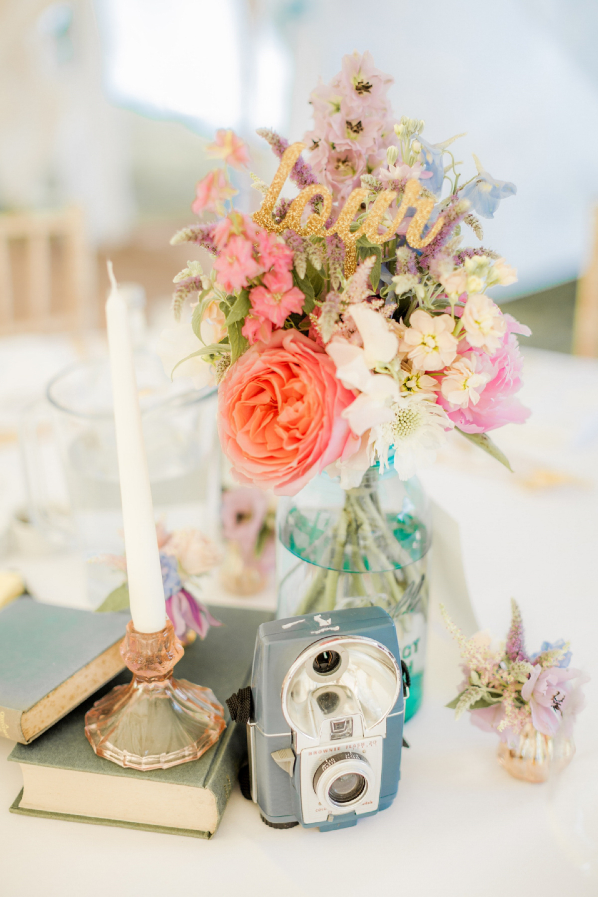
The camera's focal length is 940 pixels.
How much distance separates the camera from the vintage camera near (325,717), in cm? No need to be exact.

53cm

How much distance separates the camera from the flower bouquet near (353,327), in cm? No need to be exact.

50cm

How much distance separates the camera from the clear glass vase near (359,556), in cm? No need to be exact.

59cm

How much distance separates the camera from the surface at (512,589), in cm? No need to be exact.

78cm

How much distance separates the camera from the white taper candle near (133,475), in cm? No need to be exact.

51cm

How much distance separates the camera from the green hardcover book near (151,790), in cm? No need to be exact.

54cm

